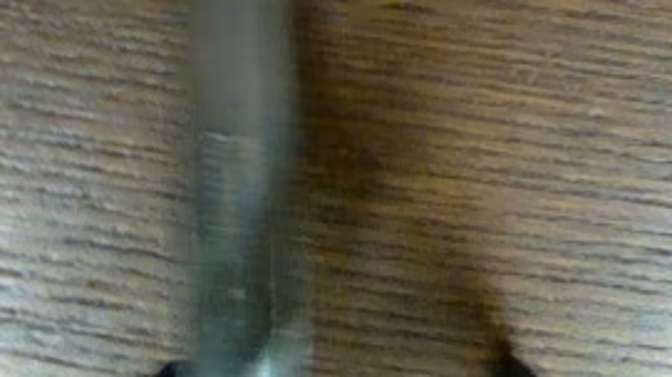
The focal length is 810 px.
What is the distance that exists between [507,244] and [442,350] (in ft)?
0.052

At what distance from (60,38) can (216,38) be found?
16 mm

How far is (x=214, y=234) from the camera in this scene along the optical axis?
91 mm

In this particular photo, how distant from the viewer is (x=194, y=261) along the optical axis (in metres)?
0.093

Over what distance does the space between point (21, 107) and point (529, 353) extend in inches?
2.48

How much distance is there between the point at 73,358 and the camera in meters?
0.101

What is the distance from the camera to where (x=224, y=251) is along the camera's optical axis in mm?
91

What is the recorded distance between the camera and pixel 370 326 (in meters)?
0.095

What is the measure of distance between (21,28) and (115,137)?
1.5 cm

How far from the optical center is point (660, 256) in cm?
8.7

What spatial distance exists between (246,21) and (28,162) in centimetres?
3.0

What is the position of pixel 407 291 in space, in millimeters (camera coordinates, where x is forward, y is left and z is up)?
(92, -8, -11)

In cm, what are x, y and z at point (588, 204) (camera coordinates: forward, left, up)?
(8.5, -2.7, -0.2)

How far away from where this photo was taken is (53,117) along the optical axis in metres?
0.087

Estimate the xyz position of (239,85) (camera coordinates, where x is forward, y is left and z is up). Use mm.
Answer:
(83, 10, 11)

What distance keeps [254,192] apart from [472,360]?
32 millimetres

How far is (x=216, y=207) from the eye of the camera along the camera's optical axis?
89mm

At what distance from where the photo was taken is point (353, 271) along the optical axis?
0.300ft
